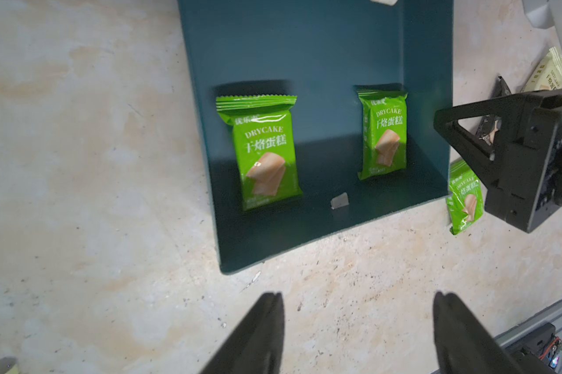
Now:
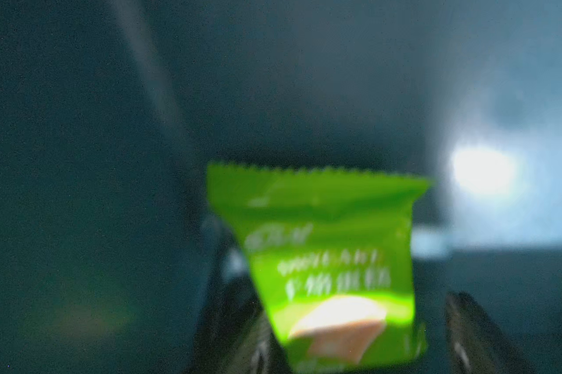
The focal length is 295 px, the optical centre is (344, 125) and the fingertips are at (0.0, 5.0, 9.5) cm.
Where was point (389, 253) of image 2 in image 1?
[285, 128]
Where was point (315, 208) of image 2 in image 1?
[258, 108]
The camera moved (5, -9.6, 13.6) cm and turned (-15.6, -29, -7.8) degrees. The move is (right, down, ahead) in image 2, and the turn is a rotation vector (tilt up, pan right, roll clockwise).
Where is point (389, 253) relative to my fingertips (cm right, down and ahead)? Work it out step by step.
Match in image 1: (285, 128)
Lens distortion: small
Corrected for the turn = (285, 128) rotated by (15.6, 29, 7.8) degrees = (445, 45)
Disparity in y = 45 - 253 = -208 px
Pixels from centre = 45 - 125 = -80 px
Depth = (focal length * move down - pixels from centre * move ahead) / disparity = (295 * (-9.6) - (-80) * 13.6) / (-208) = (-2832 - (-1088)) / (-208) = -1744 / (-208) = 8.4 cm
Right of the camera: about 1.3 cm
Down from the camera: about 3.4 cm
From the fingertips = (right, down, depth) - fingertips = (1.3, 3.4, 8.4) - (0.0, 5.0, 9.5) = (1.3, -1.6, -1.1) cm
Between the fingers? no
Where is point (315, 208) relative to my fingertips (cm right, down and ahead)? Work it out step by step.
Match in image 1: (258, 108)
Lens distortion: small
Corrected for the turn = (258, 108) rotated by (15.6, 29, 7.8) degrees = (420, 22)
Disparity in y = 22 - 208 = -186 px
Pixels from centre = 22 - 125 = -103 px
Depth = (focal length * move down - pixels from centre * move ahead) / disparity = (295 * (-9.6) - (-103) * 13.6) / (-186) = (-2832 - (-1400.8)) / (-186) = -1431.2 / (-186) = 7.7 cm
Right of the camera: about -0.8 cm
Down from the camera: about 2.0 cm
From the fingertips = (right, down, depth) - fingertips = (-0.8, 2.0, 7.7) - (0.0, 5.0, 9.5) = (-0.8, -3.0, -1.8) cm
Between the fingers? no
